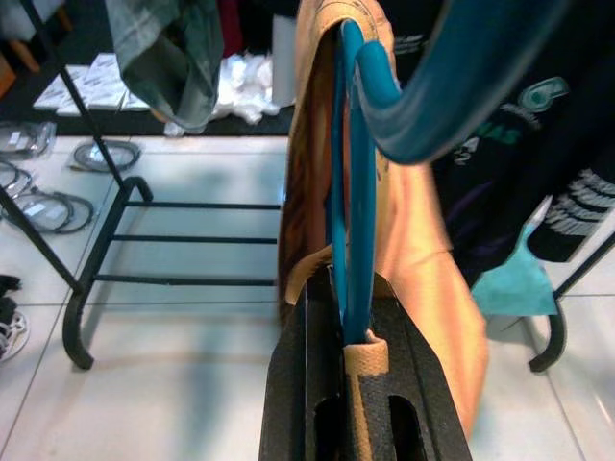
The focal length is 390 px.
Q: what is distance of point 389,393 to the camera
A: Roughly 64 millimetres
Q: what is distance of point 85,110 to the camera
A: Roughly 746 millimetres
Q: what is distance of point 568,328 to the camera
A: Roughly 908 millimetres
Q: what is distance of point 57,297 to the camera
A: Roughly 880 millimetres
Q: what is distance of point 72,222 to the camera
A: Roughly 998 millimetres
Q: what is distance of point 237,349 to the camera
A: Roughly 838 millimetres
